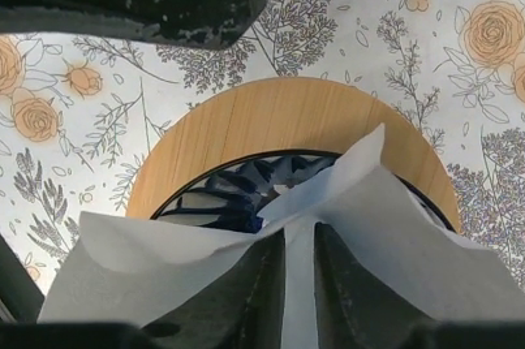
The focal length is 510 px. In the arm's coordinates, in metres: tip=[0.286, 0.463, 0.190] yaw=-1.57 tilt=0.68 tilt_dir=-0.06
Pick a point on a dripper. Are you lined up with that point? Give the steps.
Dripper: pixel (272, 119)
Going straight down, the gripper lands at: (296, 236)
Offset right in the image ≈ -0.006 m
Offset up in the image ≈ 0.032 m
Image right, in the arm's axes = (cos(yaw), sin(yaw)) = (cos(-1.57), sin(-1.57)) = (0.001, -1.000)
Image up, in the arm's axes = (-sin(yaw), cos(yaw)) = (1.000, 0.001)
Move = offset right * image right + offset up * image up = -0.006 * (0.001, -1.000) + 0.032 * (1.000, 0.001) = (0.032, 0.006) m
Goal = tip + move = (0.286, 0.463) + (0.032, 0.006) = (0.318, 0.469) m
Distance to move = sqrt(0.032^2 + 0.006^2) = 0.033 m
Lined up (within 0.02 m)? 0.033 >= 0.02, so no
